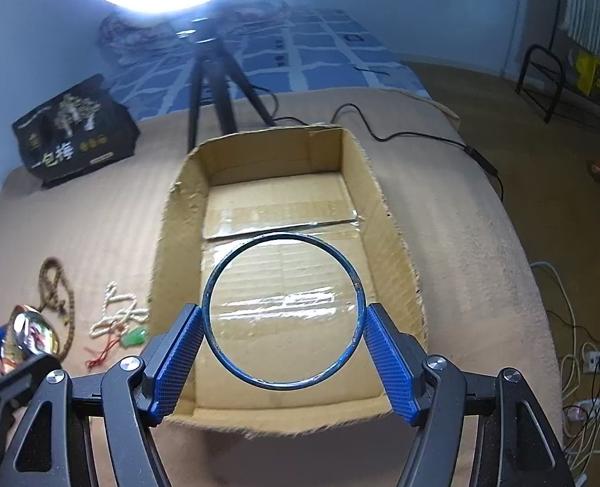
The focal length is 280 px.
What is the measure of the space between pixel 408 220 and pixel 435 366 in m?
0.217

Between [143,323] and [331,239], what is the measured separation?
194 mm

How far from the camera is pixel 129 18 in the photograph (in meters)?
0.597

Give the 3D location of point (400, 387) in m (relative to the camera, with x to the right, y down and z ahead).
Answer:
(0.031, 0.044, 0.074)

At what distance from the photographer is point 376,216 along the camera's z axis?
0.721 feet

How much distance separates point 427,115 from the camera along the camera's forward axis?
38.5cm

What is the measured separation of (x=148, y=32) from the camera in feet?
2.198

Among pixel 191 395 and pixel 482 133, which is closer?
pixel 191 395

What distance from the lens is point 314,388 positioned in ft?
0.606

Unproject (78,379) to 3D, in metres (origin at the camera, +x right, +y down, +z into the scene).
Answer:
(-0.070, 0.045, 0.060)

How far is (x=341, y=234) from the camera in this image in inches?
10.24

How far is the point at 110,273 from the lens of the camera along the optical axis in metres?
0.256

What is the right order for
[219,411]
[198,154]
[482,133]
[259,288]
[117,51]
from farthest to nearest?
1. [482,133]
2. [117,51]
3. [198,154]
4. [259,288]
5. [219,411]

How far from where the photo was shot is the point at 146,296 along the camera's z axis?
241mm

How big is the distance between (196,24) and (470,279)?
1.202ft

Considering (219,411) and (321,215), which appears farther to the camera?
(321,215)

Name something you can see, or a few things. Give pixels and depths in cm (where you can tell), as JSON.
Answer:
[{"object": "thin dark-blue metal bangle", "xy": [282, 309]}, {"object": "open brown cardboard box", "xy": [181, 224], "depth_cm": 23.3}]

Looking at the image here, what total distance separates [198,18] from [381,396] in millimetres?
372
